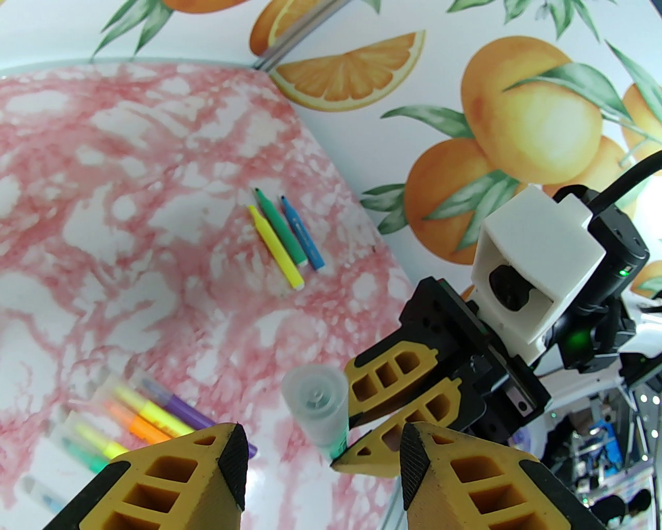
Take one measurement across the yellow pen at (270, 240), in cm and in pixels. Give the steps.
Physical size ≈ 12.3 cm
Endpoints: (249, 205), (301, 289)
Size in the image = sqrt((301 - 249)^2 + (289 - 205)^2) = 99 px
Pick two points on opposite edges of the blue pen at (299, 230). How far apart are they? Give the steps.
Physical size ≈ 11.6 cm
Endpoints: (281, 196), (320, 268)
Size in the image = sqrt((320 - 281)^2 + (268 - 196)^2) = 82 px
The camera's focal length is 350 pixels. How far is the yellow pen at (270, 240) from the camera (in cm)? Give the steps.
Depth = focal length * physical size / size in the image = 350 * 12.3 / 99 = 43.5 cm
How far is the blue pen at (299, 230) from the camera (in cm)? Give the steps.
Depth = focal length * physical size / size in the image = 350 * 11.6 / 82 = 49.5 cm
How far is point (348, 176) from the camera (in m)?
0.734
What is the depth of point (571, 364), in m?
0.205
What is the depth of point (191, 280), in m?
0.326
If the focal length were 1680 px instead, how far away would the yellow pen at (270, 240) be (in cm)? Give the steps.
Depth = focal length * physical size / size in the image = 1680 * 12.3 / 99 = 208.7 cm
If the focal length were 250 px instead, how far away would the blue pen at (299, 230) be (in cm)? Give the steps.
Depth = focal length * physical size / size in the image = 250 * 11.6 / 82 = 35.4 cm
